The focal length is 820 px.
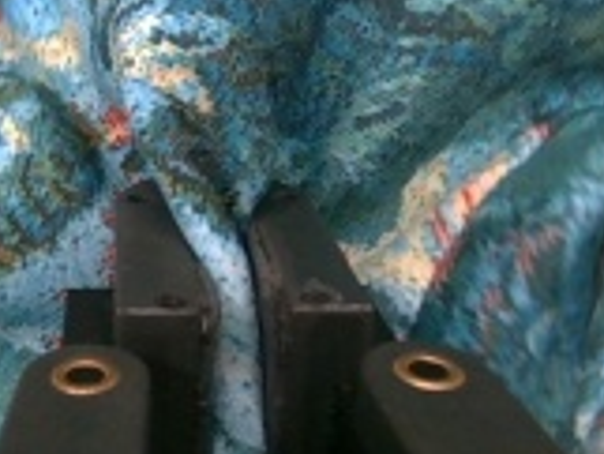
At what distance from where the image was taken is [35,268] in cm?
9.0

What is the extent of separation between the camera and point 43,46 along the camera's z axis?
0.325 ft

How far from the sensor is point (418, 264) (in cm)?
10.0

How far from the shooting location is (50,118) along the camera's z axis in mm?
91

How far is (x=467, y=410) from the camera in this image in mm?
67

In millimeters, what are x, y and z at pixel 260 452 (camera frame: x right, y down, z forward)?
(-4, 22, 82)

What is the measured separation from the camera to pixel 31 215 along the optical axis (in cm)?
9.0

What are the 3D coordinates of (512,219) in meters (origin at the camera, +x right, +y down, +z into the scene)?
(0.023, -0.001, 0.100)

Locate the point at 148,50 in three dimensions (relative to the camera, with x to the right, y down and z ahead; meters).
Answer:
(-0.017, -0.020, 0.090)

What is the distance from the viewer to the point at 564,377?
0.321 feet

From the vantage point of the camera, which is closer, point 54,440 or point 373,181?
point 54,440

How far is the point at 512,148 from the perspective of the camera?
0.346ft

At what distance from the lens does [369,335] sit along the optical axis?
78mm

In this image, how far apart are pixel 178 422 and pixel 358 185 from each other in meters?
0.040

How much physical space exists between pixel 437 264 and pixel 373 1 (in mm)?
34

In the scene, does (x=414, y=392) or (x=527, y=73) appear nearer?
(x=414, y=392)

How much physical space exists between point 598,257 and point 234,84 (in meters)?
0.046

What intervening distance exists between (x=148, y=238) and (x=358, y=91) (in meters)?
0.034

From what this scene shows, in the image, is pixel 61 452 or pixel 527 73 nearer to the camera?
pixel 61 452

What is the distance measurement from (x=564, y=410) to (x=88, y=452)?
0.189 feet
